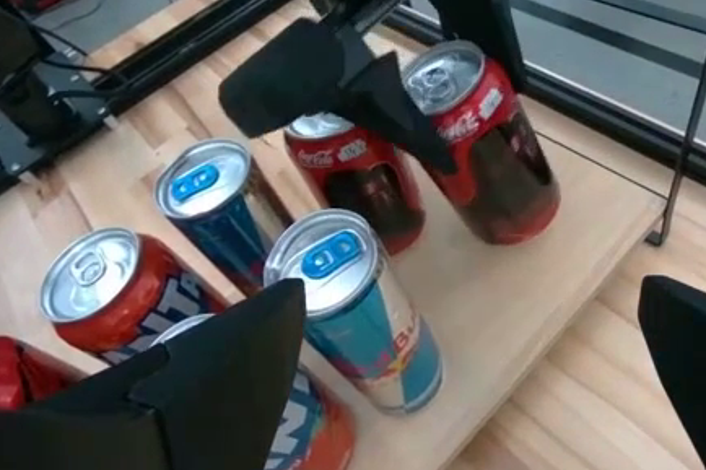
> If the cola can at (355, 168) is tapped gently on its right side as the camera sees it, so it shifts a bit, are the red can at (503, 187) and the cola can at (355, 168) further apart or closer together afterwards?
further apart
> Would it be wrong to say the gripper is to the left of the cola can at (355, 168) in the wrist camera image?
yes
